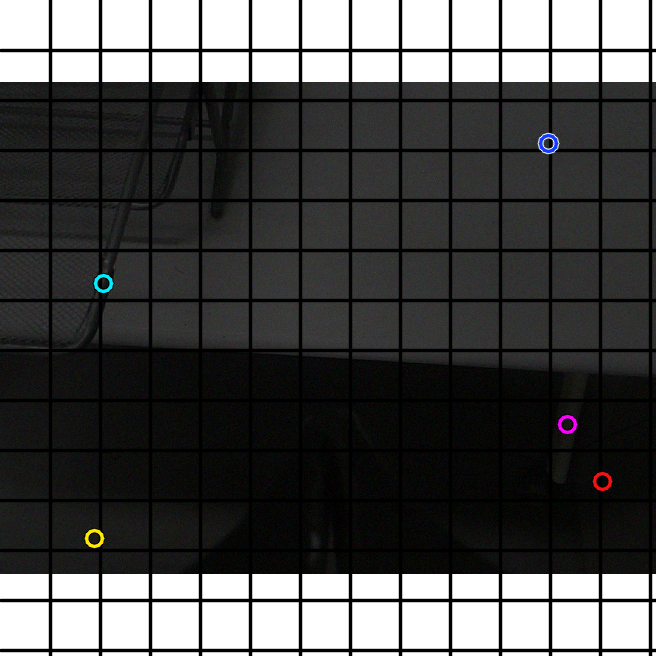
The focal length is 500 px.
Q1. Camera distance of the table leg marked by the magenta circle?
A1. 74.5cm

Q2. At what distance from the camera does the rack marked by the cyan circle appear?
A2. 27.5cm

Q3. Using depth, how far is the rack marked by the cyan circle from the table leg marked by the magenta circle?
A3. 69.2cm

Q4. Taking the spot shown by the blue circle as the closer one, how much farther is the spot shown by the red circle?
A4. 32.5cm

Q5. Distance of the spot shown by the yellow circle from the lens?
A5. 96.7cm

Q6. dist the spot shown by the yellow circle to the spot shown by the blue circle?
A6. 100.1cm

